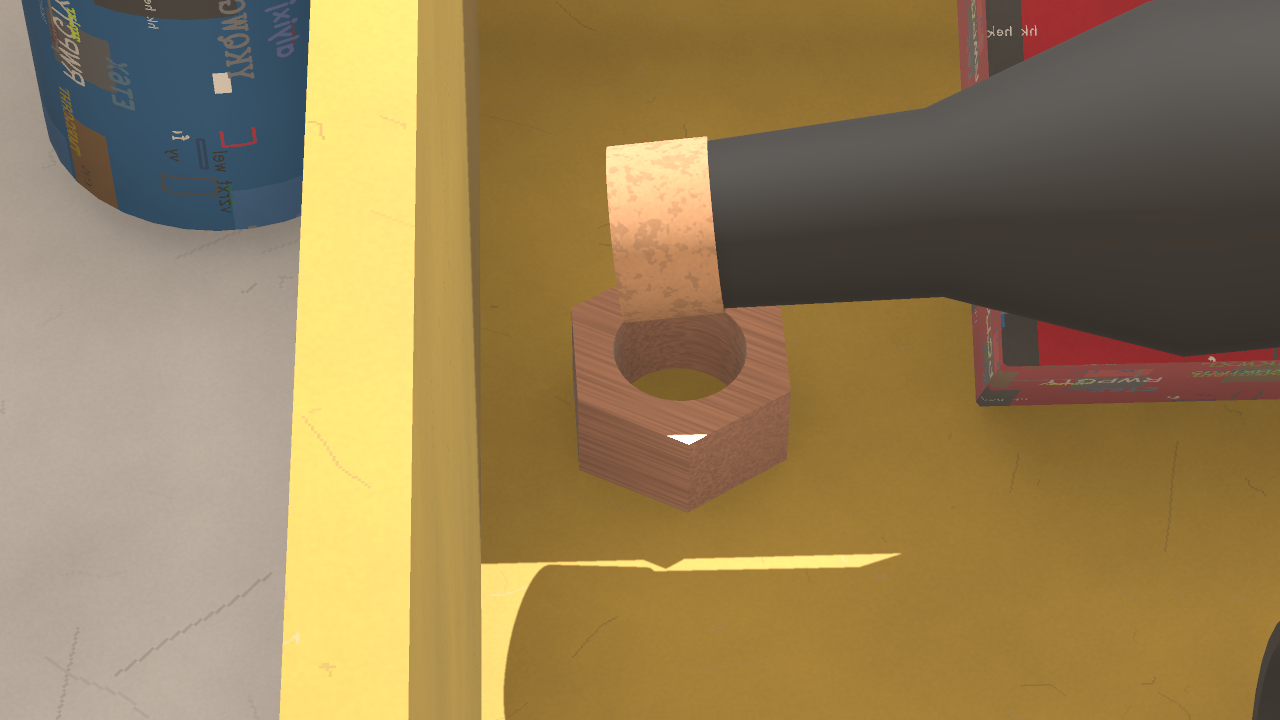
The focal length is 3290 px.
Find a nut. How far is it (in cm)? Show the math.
Position in the image: (671, 433)
Edge pixels: (574, 399), (790, 399)
Size in pixels = 790 - 574 = 216 px
Real size ≈ 3.9 cm
Depth = focal length × real size / size in pixels = 3290 × 3.9 / 216 = 59.4 cm
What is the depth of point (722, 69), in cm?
67.3
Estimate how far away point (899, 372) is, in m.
0.622
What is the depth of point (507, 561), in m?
0.594
